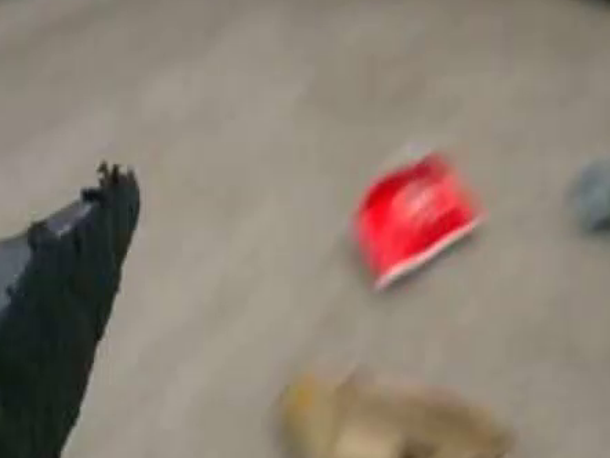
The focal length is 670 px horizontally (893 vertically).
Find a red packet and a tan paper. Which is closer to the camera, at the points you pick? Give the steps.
Red packet: pixel (414, 215), depth ~ 76.4 cm
Tan paper: pixel (402, 451), depth ~ 54.7 cm
Compare the depths: 54.7 < 76.4
Closer to the camera: tan paper
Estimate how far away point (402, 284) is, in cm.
75.9
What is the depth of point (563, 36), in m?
1.37
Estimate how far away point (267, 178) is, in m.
0.86
